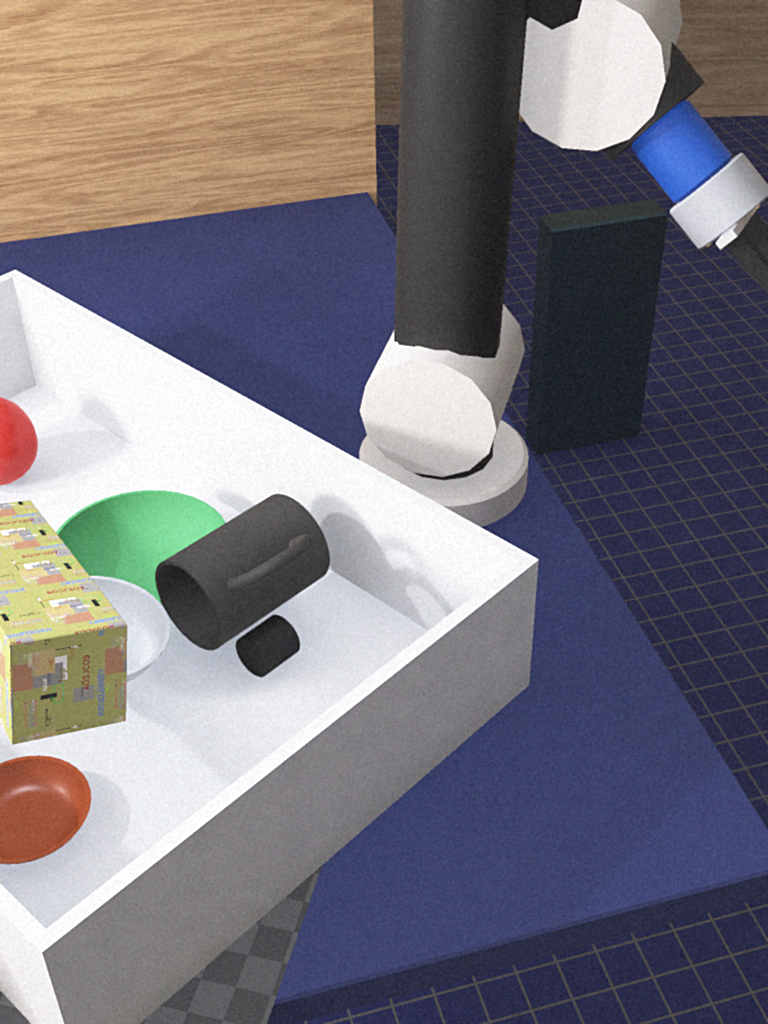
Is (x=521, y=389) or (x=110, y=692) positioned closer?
(x=110, y=692)

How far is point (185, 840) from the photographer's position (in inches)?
28.00

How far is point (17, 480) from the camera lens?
45.39 inches

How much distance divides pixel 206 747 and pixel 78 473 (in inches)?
13.64

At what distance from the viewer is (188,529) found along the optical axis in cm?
107.0

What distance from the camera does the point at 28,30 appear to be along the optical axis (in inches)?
54.14

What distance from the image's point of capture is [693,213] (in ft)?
3.10

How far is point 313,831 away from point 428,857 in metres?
0.08

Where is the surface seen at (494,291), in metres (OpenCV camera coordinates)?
(0.083, -0.166, 0.998)

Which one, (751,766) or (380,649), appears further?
(751,766)

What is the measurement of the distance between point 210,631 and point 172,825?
0.508 feet

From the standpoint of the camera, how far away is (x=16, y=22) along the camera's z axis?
53.82 inches

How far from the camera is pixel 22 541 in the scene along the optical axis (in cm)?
85.9

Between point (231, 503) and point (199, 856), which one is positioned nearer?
point (199, 856)

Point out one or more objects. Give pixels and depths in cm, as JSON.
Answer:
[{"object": "box", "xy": [54, 635], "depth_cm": 74.9}]

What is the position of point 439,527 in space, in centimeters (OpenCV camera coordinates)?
(3.9, 1.1, 92.7)

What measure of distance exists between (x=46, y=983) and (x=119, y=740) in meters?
0.25

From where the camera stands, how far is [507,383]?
3.469ft
